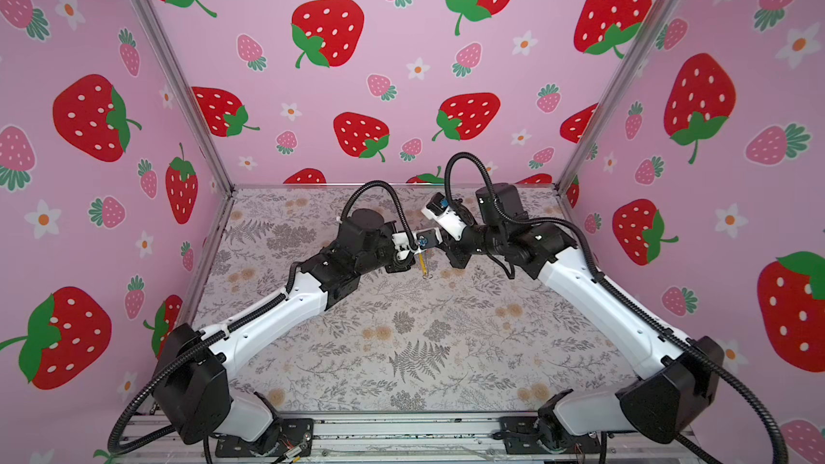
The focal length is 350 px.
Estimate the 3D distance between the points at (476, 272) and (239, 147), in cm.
84.1
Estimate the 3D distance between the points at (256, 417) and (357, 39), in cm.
86.8
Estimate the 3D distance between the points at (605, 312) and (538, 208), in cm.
78.0
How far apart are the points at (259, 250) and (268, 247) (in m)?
0.029
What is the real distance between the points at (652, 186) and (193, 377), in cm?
104.5
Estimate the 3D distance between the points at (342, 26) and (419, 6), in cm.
19.3
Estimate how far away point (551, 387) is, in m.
0.821
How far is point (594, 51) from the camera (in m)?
0.916
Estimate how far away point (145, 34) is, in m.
0.839
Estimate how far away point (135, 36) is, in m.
0.807
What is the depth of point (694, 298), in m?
0.752
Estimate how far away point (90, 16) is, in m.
0.674
